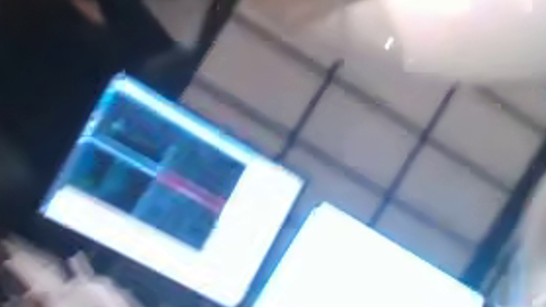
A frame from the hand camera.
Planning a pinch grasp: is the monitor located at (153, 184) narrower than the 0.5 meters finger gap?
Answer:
Yes.
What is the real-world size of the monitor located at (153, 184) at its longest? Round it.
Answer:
~0.4 meters.
